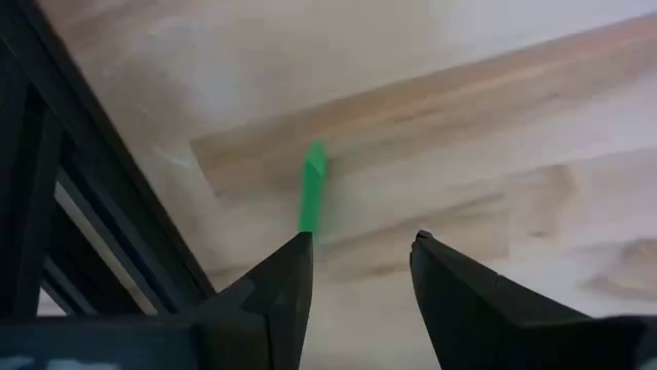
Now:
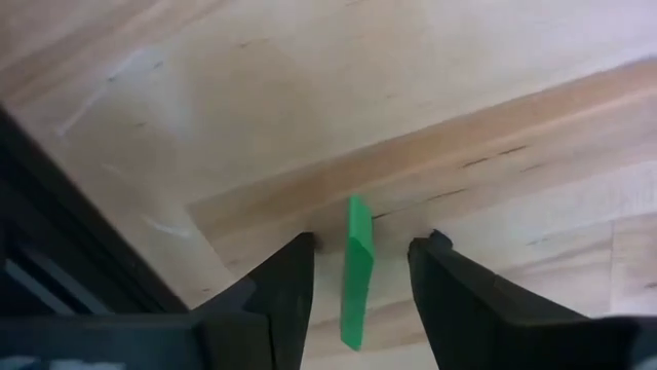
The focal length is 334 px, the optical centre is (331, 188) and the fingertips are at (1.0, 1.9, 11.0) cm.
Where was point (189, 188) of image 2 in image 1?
[194, 127]
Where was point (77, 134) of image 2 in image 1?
[117, 77]
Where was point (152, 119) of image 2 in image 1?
[173, 72]
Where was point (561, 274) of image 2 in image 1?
[466, 221]
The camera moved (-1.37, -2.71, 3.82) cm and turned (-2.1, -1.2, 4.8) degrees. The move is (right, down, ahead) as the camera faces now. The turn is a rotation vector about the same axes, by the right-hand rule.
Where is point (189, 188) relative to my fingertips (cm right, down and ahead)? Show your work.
Same point in image 1: (194, 127)
Lens distortion: small
With the camera's turn undone = (194, 127) rotated by (2.1, 1.2, -4.8) degrees = (196, 126)
Shift in y = 126 − 188 = -62 px
Pixels from centre = 126 − 188 = -62 px
Depth = (focal length × move down − pixels from centre × move ahead) / shift = (334 × (-2.71) − (-62) × 3.82) / (-62) = (-905.14 − (-236.84)) / (-62) = -668.3 / (-62) = 10.8 cm
Right of the camera = (x − centre x) × depth / focal length = (189 − 331) × 10.8 / 334 = -4.6 cm
Down from the camera = (y − centre y) × depth / focal length = (188 − 188) × 10.8 / 334 = 0.0 cm
From the fingertips = (right, down, depth) − fingertips = (-4.6, 0.0, 10.8) − (1.0, 1.9, 11.0) = (-5.6, -1.9, -0.2) cm
Between the fingers? no
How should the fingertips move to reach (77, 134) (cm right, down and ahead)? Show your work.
Same point in image 1: (117, 77)
Lens distortion: small
With the camera's turn undone = (117, 77) rotated by (2.1, 1.2, -4.8) degrees = (115, 83)
Shift in y = 83 − 134 = -51 px
Pixels from centre = 83 − 188 = -105 px
Depth = (focal length × move down − pixels from centre × move ahead) / shift = (334 × (-2.71) − (-105) × 3.82) / (-51) = (-905.14 − (-401.1)) / (-51) = -504.04 / (-51) = 9.9 cm
Right of the camera = (x − centre x) × depth / focal length = (77 − 331) × 9.9 / 334 = -7.5 cm
Down from the camera = (y − centre y) × depth / focal length = (134 − 188) × 9.9 / 334 = -1.6 cm
From the fingertips = (right, down, depth) − fingertips = (-7.5, -1.6, 9.9) − (1.0, 1.9, 11.0) = (-8.5, -3.5, -1.1) cm
Between the fingers? no
